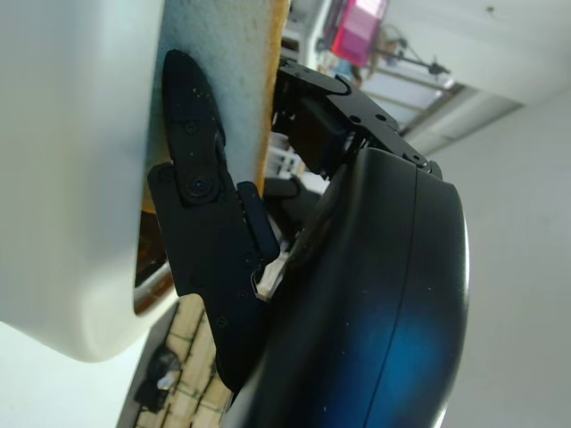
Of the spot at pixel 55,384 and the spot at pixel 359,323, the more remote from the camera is the spot at pixel 55,384.
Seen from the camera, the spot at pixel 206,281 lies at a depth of 0.07 metres.
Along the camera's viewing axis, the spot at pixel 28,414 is 0.29 metres out.
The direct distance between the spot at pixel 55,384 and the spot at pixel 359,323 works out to 0.45 metres.
